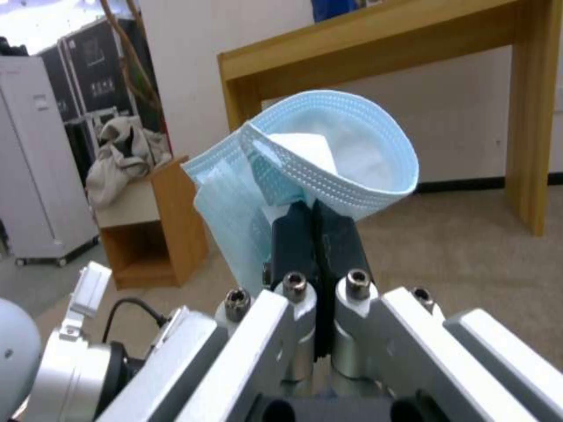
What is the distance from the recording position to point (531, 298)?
2.993ft

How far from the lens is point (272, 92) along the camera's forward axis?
6.211 ft

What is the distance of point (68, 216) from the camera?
6.765ft

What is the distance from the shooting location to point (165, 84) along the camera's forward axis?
7.155ft

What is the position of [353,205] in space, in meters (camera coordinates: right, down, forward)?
(0.027, -0.002, 0.111)

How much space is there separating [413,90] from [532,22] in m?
0.563

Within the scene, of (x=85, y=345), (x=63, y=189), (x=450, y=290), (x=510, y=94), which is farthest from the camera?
(x=63, y=189)

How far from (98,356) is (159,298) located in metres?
1.173

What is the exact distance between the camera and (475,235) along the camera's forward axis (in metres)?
1.264

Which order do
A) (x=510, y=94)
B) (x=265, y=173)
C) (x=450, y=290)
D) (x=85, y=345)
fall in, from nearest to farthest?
(x=265, y=173) < (x=85, y=345) < (x=450, y=290) < (x=510, y=94)

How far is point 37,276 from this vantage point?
2.021 meters

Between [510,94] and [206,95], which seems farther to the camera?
[206,95]

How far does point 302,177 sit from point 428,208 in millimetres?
1657

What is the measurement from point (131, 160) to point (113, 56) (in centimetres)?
197.8

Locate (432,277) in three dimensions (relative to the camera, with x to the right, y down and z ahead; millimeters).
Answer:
(573, 185, 1091)

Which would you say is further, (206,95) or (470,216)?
(206,95)

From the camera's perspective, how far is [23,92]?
1843mm

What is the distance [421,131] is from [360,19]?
0.673m

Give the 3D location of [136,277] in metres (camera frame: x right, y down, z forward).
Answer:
(-0.769, 0.256, 1.504)

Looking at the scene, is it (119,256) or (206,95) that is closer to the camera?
(119,256)

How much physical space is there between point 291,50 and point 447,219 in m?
1.005

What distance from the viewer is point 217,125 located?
2.121 m

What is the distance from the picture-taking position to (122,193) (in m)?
1.340
